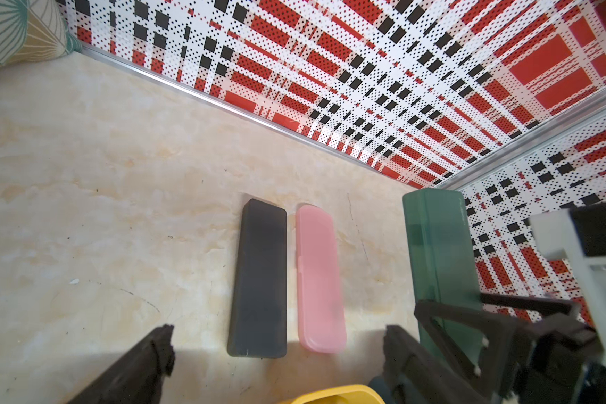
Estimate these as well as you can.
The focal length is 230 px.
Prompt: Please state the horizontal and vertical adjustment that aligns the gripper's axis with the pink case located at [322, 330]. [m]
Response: 0.06 m right / 0.20 m down

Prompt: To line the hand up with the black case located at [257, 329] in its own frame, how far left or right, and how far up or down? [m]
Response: 0.02 m left / 0.16 m down

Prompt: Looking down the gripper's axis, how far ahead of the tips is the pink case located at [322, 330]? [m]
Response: 0.15 m

